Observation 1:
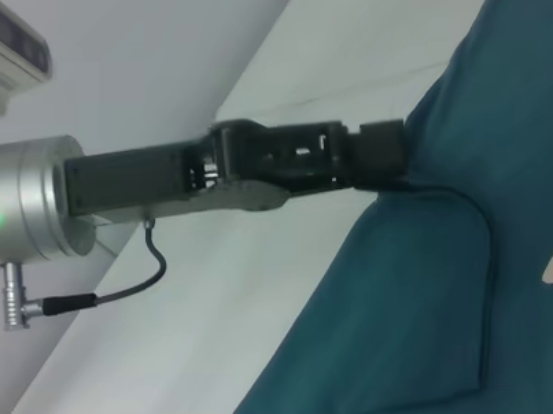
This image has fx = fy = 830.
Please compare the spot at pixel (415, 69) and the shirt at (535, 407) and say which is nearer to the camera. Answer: The shirt at (535, 407) is closest.
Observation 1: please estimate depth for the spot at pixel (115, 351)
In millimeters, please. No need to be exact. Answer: Its depth is about 743 mm.
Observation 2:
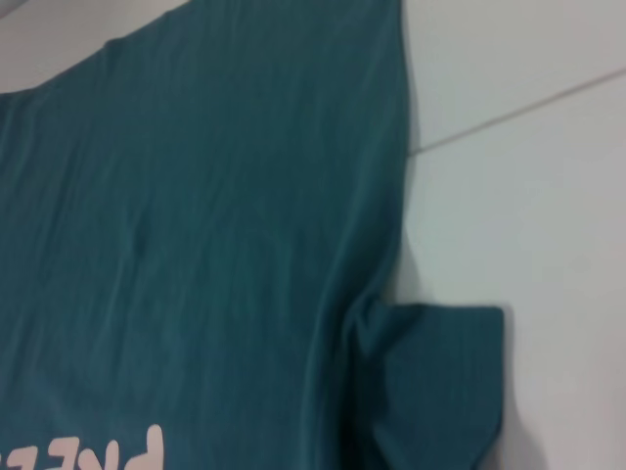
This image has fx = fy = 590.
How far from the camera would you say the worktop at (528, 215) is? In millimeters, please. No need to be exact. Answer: Around 315 mm.
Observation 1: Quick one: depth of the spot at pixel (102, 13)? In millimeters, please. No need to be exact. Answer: About 928 mm from the camera.
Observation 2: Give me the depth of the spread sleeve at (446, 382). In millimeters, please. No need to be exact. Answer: Roughly 292 mm from the viewpoint.
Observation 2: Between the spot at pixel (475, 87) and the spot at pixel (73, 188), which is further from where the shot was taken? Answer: the spot at pixel (73, 188)
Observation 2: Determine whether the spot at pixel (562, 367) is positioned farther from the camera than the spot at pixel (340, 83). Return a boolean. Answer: false
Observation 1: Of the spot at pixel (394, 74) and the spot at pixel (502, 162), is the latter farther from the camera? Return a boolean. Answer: false
